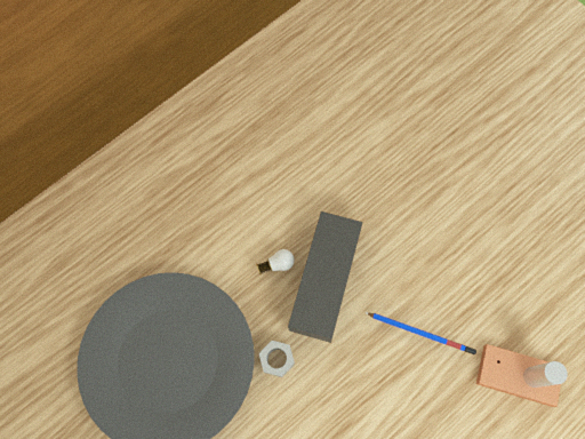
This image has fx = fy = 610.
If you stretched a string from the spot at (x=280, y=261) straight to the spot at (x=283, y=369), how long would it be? About 5.2 inches.
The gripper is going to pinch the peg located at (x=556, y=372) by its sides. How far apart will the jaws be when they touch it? About 1.0 inches.
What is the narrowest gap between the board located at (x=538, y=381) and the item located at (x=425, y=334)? About 0.3 inches.
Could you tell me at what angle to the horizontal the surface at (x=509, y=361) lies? About 0 degrees.
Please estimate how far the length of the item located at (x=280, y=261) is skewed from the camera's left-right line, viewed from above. About 21 degrees.
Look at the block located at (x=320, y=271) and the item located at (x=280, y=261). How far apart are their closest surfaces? About 0.7 inches.
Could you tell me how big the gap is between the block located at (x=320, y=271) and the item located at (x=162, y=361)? About 1.8 inches.
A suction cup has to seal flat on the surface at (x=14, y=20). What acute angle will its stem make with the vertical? About 90 degrees.
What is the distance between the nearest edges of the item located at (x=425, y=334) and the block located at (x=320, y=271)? About 1.3 inches.
